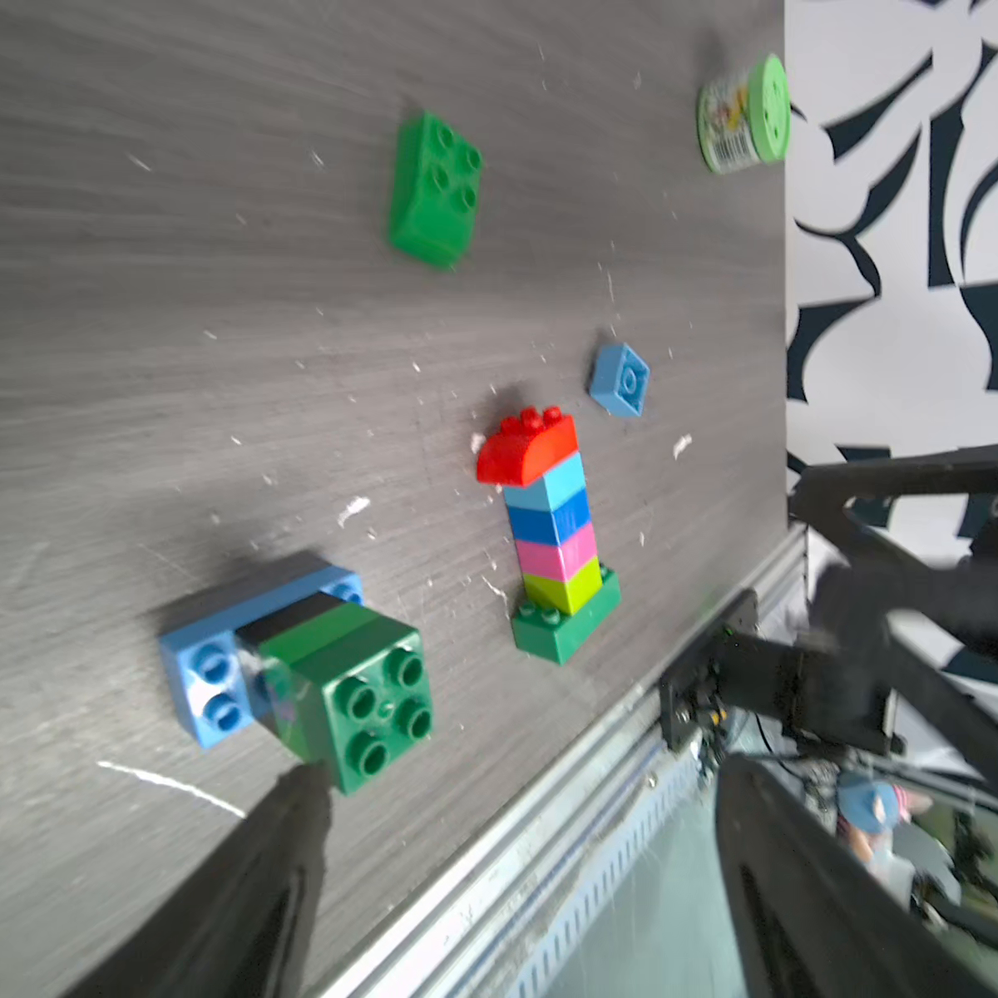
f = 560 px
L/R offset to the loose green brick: left: 3 cm
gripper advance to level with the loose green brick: 19 cm
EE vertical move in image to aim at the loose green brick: up
